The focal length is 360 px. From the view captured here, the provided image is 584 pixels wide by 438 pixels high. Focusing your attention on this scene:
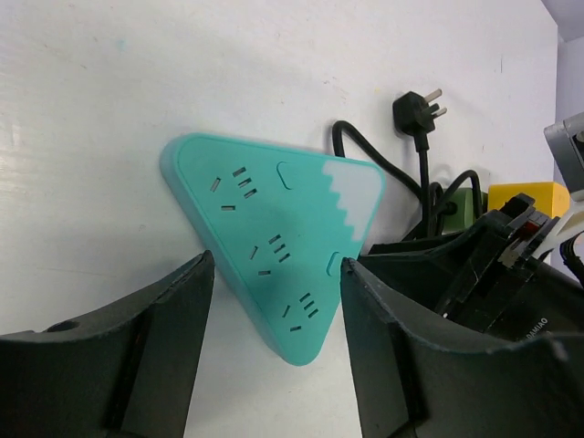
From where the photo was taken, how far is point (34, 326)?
6.14 inches

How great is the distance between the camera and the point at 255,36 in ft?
0.750

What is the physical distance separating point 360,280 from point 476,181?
30.6 cm

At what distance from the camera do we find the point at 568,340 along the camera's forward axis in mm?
33

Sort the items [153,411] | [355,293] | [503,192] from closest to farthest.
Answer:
[153,411]
[355,293]
[503,192]

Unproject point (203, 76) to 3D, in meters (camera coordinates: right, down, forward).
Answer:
(-0.050, -0.084, 0.206)

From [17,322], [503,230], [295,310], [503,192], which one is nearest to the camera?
[17,322]

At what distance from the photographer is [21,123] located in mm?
153

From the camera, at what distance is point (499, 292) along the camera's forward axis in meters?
0.184

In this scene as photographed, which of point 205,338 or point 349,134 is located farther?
point 349,134

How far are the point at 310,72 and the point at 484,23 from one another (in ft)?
1.066

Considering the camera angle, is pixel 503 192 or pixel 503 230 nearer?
pixel 503 230

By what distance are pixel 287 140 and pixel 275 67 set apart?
0.159ft

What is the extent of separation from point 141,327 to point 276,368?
17.8 centimetres

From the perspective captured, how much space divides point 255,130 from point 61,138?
108 mm

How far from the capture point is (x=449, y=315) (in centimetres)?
20.3

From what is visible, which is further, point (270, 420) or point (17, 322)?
point (270, 420)

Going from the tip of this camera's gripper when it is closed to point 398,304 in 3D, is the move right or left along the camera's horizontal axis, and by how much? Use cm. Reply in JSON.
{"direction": "right", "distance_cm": 3.4}

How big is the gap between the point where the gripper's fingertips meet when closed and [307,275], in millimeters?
58

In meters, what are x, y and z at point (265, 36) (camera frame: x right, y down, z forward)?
(-0.016, -0.122, 0.234)

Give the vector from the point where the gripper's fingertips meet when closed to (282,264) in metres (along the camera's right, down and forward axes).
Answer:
(0.001, 0.006, 0.045)

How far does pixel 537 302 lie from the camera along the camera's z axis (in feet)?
0.613

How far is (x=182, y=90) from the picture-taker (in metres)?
0.198

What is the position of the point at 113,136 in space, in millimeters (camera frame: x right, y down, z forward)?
(-88, -42, 176)

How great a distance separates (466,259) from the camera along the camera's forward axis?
0.197 metres

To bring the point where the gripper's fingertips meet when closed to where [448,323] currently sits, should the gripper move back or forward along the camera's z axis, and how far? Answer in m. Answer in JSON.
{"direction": "back", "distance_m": 0.068}

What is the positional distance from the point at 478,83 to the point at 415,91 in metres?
0.147
